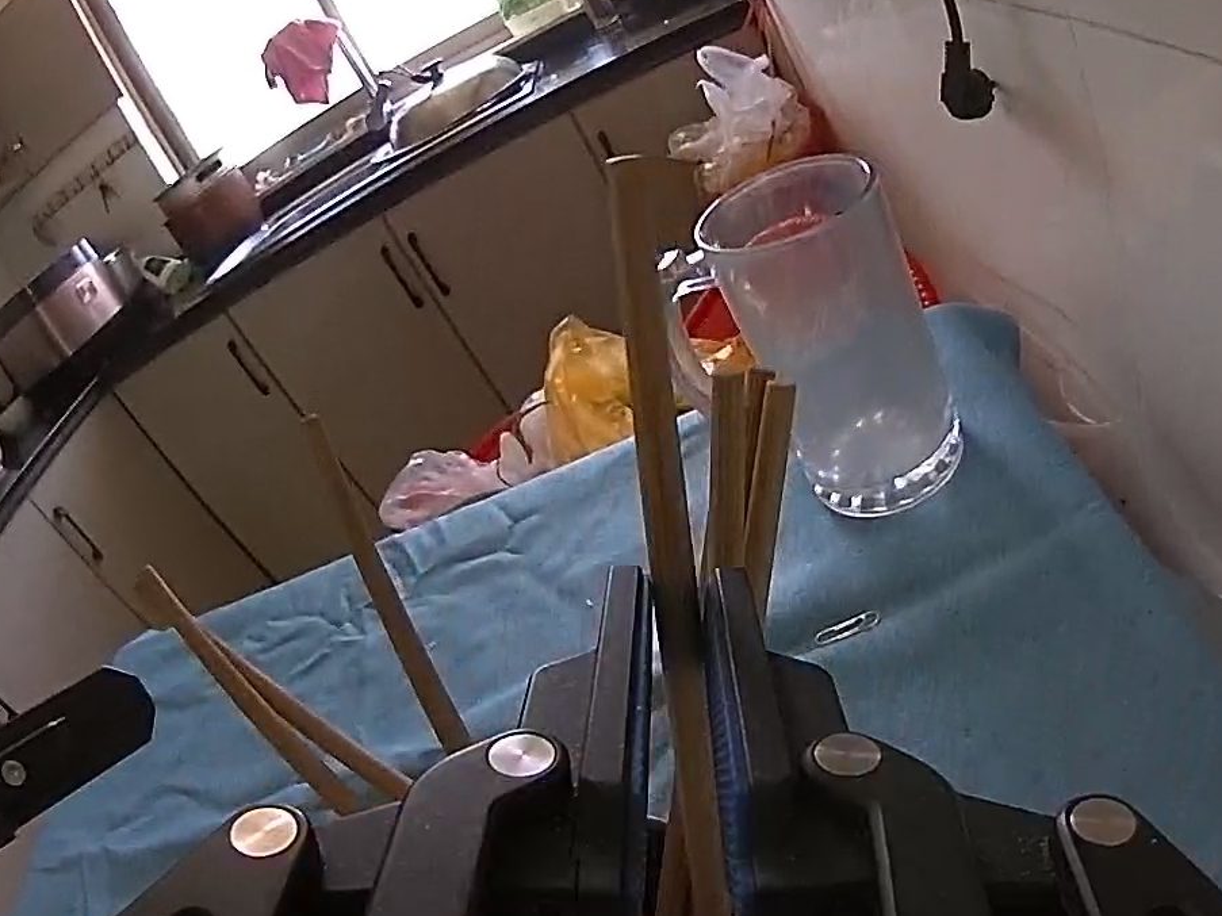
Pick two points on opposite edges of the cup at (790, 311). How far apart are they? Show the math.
Real size ≈ 16.6 cm
Opposite edges: (747, 181), (857, 515)
Size in pixels = √((857 - 747)² + (515 - 181)²) = 352 px
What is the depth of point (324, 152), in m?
1.81
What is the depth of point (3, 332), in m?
1.32
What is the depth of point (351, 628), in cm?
48.1
